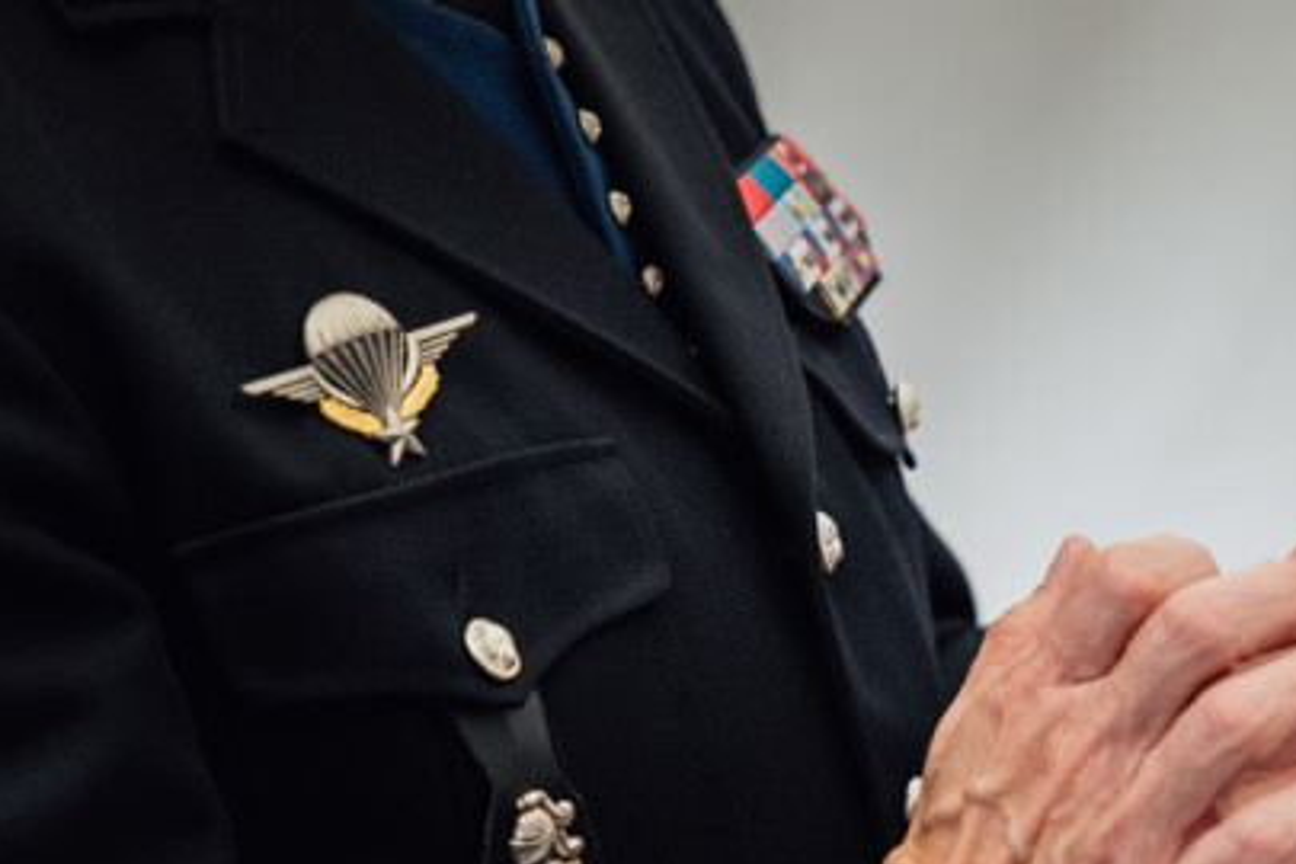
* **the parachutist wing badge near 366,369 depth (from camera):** 914 mm
